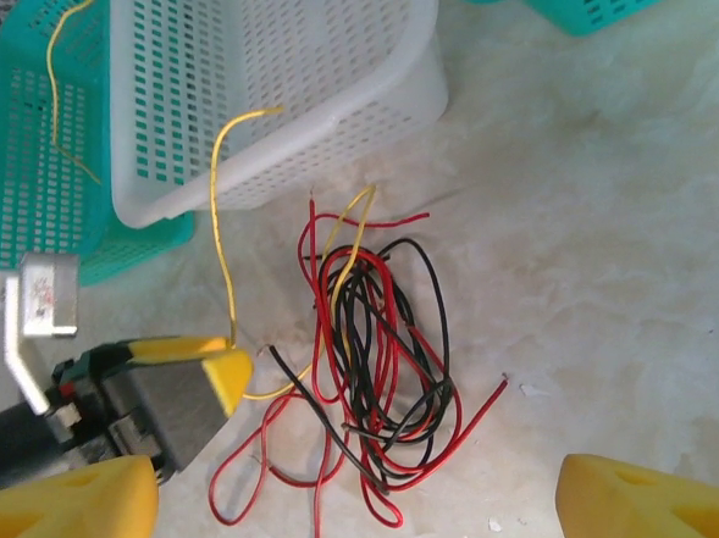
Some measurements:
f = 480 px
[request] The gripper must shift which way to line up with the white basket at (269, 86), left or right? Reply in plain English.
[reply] The white basket at (269, 86) lies to the gripper's left.
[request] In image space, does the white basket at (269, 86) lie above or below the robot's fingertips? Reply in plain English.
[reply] In the photo, the white basket at (269, 86) is above the robot's fingertips.
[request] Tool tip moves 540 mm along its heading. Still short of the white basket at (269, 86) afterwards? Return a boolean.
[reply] false
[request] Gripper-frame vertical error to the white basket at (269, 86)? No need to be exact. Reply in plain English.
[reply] In the end effector frame, the vertical misalignment between the approach axis and the white basket at (269, 86) is 58 mm up.
